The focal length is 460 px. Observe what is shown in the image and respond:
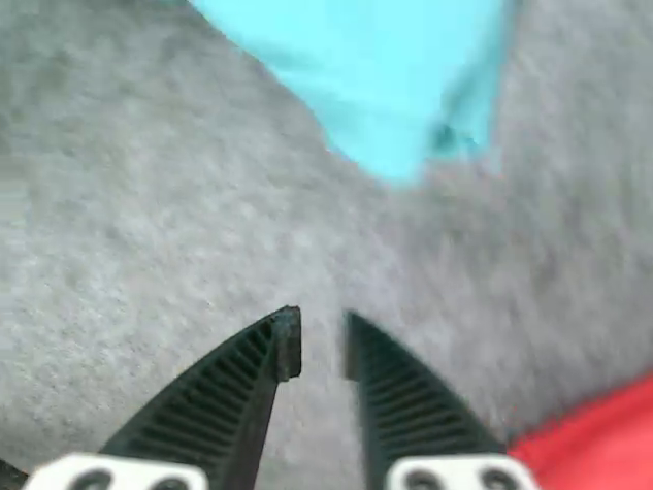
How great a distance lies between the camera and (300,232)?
20.7cm

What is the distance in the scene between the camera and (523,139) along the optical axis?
0.20 m

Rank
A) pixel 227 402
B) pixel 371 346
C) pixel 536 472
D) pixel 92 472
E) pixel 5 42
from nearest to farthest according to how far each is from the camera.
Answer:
pixel 92 472 < pixel 227 402 < pixel 371 346 < pixel 5 42 < pixel 536 472

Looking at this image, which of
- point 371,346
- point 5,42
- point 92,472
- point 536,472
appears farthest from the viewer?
point 536,472

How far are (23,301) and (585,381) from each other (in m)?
0.27

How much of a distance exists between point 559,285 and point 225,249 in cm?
15.8

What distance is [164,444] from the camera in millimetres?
81

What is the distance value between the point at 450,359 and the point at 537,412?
59 mm

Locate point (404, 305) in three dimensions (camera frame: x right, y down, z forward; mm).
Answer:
(37, 29, 220)

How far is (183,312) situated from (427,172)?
127 mm

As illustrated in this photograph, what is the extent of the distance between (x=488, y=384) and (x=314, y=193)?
0.13m

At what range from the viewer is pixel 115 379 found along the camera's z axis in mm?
224

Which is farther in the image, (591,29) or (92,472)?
(591,29)

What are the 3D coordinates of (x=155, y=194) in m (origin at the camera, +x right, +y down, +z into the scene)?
(-0.072, -0.021, 0.199)

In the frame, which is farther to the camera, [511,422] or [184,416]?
[511,422]

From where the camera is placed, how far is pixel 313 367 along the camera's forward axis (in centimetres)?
22.7

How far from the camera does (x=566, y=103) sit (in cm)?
19.7

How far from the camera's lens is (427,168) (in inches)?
7.94

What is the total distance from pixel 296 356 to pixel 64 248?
0.432 feet

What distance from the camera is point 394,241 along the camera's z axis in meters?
0.21

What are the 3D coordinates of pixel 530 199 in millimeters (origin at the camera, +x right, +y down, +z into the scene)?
(92, -20, 208)

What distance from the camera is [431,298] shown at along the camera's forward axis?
0.721 feet

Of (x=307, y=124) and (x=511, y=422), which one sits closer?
(x=307, y=124)
